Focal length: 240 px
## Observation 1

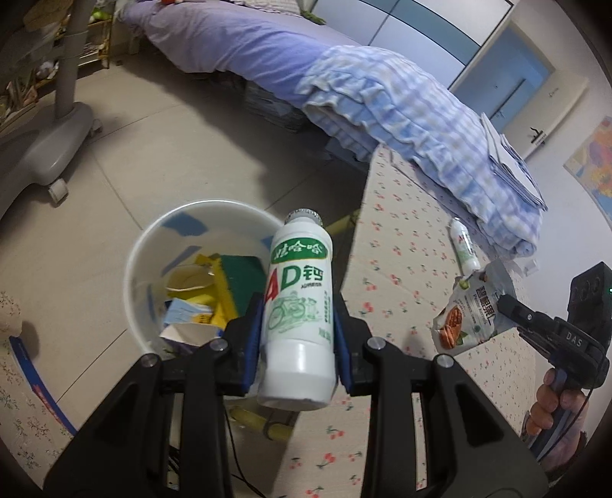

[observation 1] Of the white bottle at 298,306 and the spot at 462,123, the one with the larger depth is the spot at 462,123.
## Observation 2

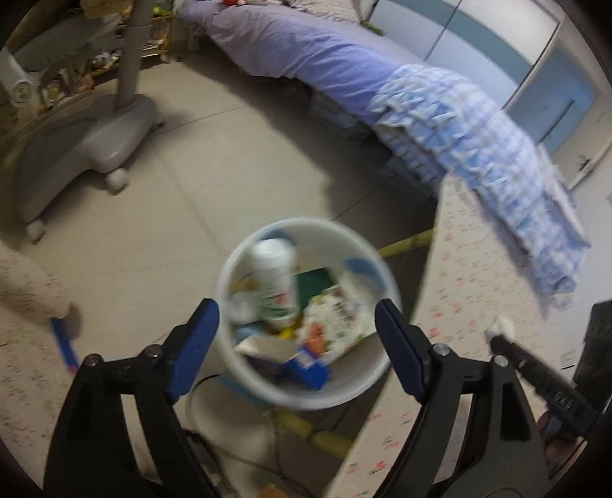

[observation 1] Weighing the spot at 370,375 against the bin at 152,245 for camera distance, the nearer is the spot at 370,375.
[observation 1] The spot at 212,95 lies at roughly 82.9 centimeters from the camera.
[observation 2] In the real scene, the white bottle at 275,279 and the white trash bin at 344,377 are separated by 12.3 centimeters, point to point.
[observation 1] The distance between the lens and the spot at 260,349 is 8.6 centimeters.
